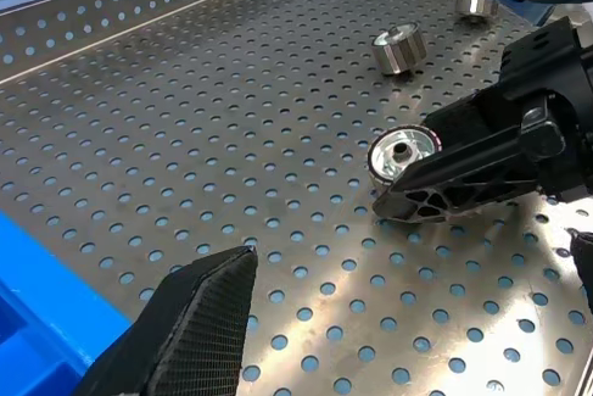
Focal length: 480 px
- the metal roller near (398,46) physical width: 1.3 inches
